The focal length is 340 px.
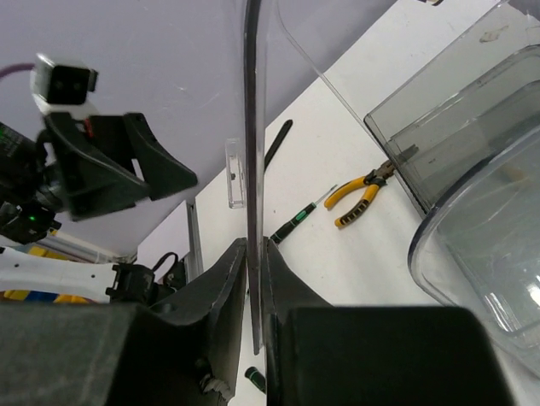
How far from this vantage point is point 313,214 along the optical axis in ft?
1.86

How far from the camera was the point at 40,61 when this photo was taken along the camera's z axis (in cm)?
31.8

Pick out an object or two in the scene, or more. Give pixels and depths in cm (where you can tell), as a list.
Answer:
- open smoky drawer (474, 126): 36.7 cm
- screwdriver (299, 219): 57.7 cm
- clear panel (250, 126)

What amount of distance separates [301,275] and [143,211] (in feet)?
2.95

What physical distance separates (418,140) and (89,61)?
24.90 inches

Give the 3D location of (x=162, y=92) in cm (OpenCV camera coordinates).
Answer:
(-23.5, -24.1, 73.2)

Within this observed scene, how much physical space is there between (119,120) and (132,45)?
15.32 inches

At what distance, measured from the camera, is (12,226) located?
15.53 inches

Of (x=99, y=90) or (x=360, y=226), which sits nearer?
(x=360, y=226)

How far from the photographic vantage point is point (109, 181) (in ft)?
0.94

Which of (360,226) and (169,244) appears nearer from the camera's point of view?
(360,226)

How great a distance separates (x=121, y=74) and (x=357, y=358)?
0.78m

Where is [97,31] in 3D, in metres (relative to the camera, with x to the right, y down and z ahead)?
(-0.326, -0.324, 0.630)

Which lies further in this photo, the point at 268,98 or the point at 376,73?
the point at 268,98

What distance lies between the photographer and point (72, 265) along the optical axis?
1.926ft

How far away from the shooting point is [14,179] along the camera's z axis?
35.1cm

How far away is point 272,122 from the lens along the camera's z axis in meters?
0.80

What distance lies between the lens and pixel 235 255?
129 mm
